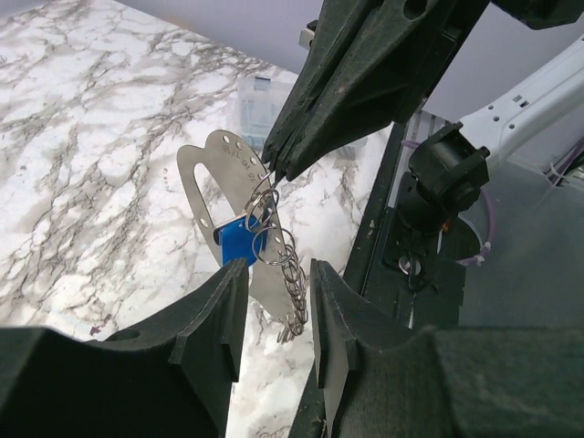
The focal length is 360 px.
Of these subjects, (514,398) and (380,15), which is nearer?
(514,398)

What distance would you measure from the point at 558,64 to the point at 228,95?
47.2cm

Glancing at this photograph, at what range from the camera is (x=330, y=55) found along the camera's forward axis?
14.2 centimetres

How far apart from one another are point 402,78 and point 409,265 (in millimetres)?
339

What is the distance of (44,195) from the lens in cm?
42.1

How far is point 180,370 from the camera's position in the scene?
0.068 m

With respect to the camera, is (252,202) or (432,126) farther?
(432,126)

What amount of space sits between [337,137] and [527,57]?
610 mm

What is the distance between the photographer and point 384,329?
0.076 meters

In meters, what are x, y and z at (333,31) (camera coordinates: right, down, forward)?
(0.015, -0.077, 0.142)

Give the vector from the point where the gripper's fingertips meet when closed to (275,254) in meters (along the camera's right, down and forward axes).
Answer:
(-0.004, -0.003, 0.041)

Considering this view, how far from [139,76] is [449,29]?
1.902 feet

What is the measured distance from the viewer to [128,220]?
1.396 ft

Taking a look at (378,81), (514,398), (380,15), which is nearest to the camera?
(514,398)

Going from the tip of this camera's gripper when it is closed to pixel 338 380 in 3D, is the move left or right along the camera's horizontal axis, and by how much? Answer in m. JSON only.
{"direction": "right", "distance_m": 0.017}

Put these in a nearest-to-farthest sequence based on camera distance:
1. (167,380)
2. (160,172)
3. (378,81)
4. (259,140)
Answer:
(167,380) < (378,81) < (160,172) < (259,140)

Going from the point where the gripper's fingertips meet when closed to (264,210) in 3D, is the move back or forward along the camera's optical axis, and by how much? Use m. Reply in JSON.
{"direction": "forward", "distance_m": 0.021}

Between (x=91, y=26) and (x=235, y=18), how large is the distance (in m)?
0.272

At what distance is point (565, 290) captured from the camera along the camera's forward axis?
50.7cm

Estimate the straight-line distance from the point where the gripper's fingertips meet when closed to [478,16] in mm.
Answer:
144

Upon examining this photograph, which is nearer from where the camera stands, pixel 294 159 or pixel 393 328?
pixel 393 328

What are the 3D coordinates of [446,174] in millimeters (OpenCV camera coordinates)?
(173, -56, 406)

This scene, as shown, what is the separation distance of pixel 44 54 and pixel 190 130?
0.292 m

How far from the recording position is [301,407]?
1.124 ft

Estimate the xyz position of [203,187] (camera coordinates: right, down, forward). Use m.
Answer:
(-0.124, -0.049, 0.483)

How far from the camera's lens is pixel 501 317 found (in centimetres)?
45.5

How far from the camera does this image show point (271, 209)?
170mm
